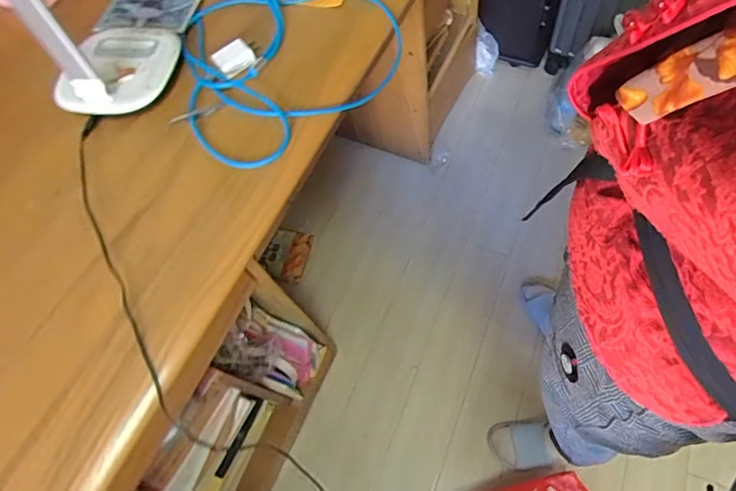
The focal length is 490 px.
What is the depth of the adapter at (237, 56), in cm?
66.2
